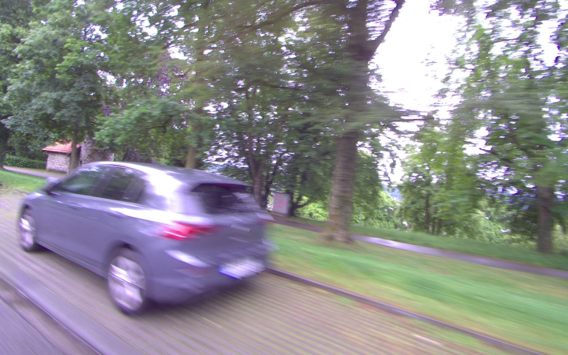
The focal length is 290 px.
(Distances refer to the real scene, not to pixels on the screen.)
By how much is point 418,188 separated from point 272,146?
18772 millimetres

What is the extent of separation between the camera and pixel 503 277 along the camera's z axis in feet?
26.8

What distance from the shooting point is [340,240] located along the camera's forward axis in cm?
913

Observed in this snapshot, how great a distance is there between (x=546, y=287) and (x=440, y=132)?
487cm

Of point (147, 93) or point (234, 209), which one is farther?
point (147, 93)

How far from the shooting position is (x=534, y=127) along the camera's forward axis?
5597 millimetres

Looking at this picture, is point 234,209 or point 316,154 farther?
point 316,154

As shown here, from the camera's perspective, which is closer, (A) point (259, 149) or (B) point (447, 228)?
(A) point (259, 149)

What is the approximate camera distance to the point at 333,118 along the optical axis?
6.30 meters

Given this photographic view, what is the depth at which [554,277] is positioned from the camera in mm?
9811

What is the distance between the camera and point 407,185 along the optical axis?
29.0 metres

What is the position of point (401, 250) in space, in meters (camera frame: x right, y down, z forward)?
(4.34, 2.34, 10.90)

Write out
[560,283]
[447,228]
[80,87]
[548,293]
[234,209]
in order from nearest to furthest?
1. [234,209]
2. [548,293]
3. [560,283]
4. [80,87]
5. [447,228]

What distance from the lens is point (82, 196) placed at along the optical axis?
3.46m

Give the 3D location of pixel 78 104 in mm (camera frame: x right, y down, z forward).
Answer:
(-11543, -4364, 16310)

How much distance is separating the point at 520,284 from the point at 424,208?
2429 cm

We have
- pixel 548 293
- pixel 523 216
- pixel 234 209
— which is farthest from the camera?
pixel 523 216

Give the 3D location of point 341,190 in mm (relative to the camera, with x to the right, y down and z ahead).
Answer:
(1798, 149, 9351)

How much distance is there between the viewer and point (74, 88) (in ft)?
50.6

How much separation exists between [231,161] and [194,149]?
4.62 metres

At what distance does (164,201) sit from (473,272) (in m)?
8.84

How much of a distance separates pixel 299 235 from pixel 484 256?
8.08 m

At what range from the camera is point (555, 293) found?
7.11 meters
